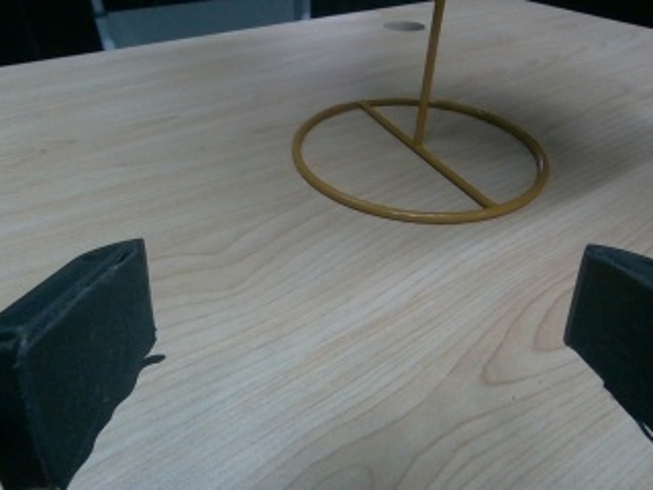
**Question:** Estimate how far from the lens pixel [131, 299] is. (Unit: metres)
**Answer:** About 0.082 m.

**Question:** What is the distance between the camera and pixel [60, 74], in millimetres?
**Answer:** That's 395 mm.

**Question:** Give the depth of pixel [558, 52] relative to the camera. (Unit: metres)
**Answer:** The camera is 0.463 m from pixel [558, 52].

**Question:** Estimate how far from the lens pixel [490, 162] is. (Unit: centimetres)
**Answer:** Maybe 28.0 cm.

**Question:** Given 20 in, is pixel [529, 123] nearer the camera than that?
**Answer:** yes

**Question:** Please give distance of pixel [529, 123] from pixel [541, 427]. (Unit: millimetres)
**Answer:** Just about 247 mm.

